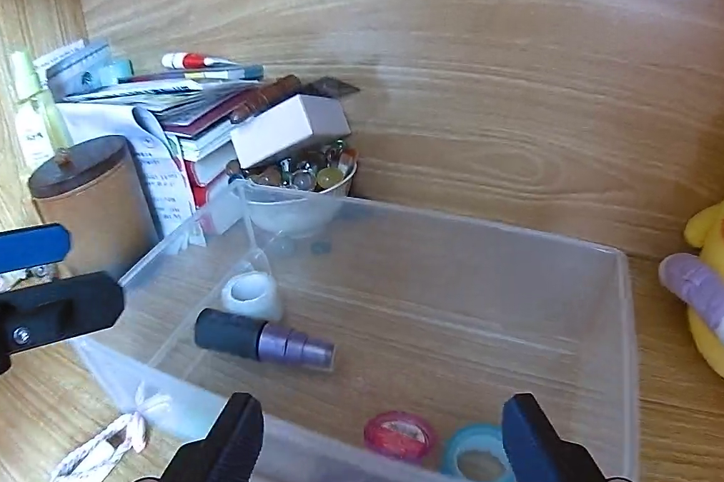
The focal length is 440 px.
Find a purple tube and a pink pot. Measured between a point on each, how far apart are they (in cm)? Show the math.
Purple tube: at (264, 344), depth ≈ 24.6 cm
Pink pot: at (401, 438), depth ≈ 20.8 cm
Gap in the image plane ≈ 8.7 cm
Depth gap = 24.6 - 20.8 = 3.8 cm
Distance = sqrt(gap in the image plane^2 + depth gap^2) = sqrt(8.7^2 + 3.8^2) = 9.5 cm
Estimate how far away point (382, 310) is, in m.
0.300
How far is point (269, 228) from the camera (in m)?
0.322
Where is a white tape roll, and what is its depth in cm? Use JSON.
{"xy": [249, 294], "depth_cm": 28.5}
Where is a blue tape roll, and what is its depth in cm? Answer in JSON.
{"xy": [479, 458], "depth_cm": 20.2}
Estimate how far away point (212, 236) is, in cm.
27.9
